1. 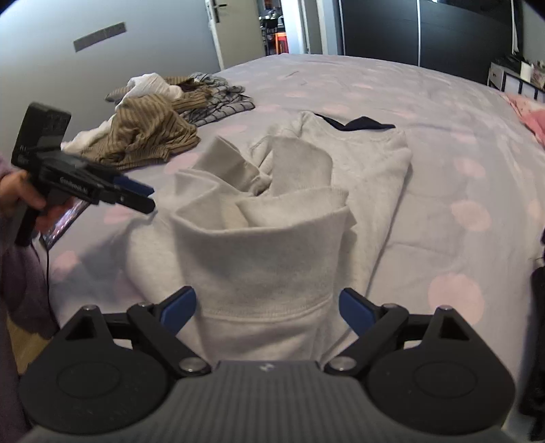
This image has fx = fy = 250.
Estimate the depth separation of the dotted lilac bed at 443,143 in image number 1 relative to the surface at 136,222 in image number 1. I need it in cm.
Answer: 19.1cm.
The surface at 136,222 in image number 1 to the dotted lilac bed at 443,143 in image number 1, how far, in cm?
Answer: 58.2cm.
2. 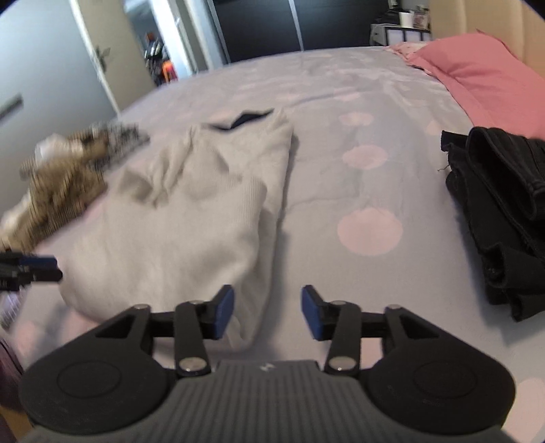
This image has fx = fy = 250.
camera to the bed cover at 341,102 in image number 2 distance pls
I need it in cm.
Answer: 53.9cm.
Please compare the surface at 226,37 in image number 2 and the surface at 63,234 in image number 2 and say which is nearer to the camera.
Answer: The surface at 63,234 in image number 2.
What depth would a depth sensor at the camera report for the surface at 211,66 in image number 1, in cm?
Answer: 196.8cm.
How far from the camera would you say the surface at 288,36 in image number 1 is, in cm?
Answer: 308.8cm.
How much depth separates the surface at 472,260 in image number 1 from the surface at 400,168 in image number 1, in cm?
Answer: 10.2cm.
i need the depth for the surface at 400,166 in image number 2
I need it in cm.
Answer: 33.2cm.
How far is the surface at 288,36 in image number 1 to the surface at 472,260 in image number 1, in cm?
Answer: 412.6cm.
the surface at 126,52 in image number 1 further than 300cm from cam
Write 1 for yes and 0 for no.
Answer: 0
